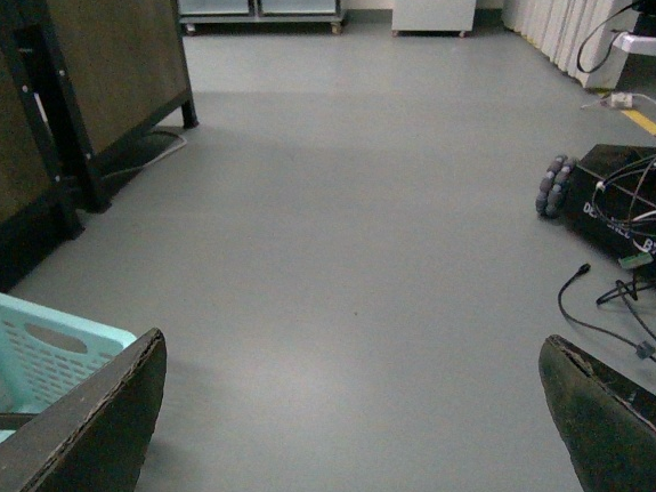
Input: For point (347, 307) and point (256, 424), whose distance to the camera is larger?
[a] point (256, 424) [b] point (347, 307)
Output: [b] point (347, 307)
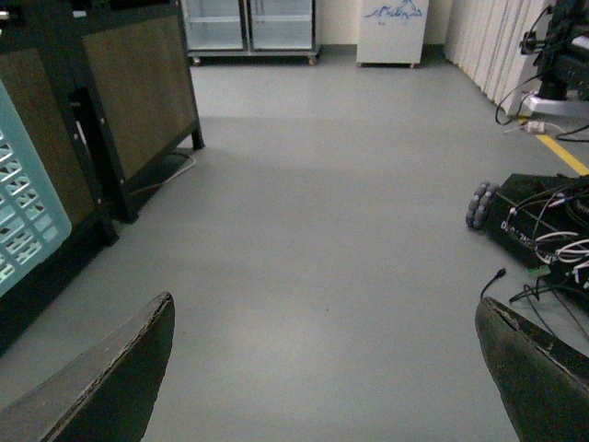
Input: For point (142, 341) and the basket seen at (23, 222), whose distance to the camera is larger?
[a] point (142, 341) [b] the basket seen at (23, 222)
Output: [b] the basket seen at (23, 222)
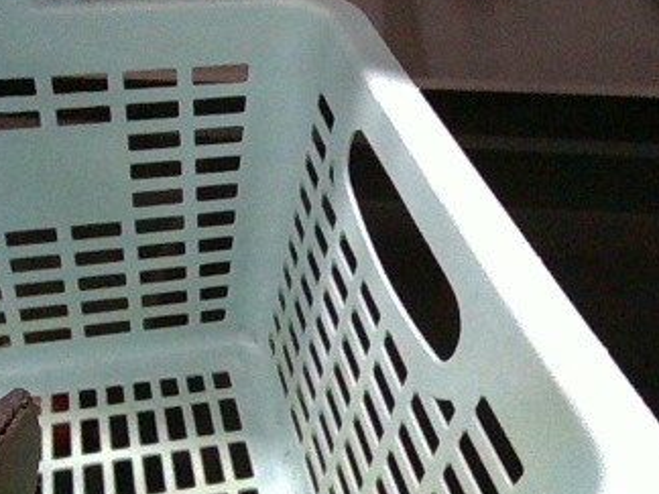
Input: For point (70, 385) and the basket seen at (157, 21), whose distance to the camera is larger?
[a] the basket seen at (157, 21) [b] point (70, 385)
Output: [b] point (70, 385)
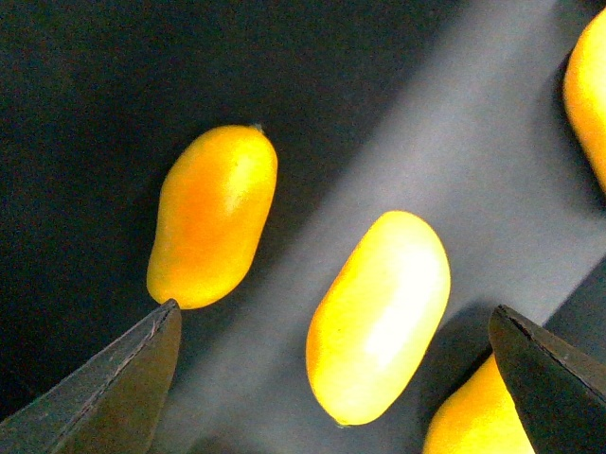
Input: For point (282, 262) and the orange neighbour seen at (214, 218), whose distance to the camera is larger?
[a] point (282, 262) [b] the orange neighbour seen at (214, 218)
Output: [a] point (282, 262)
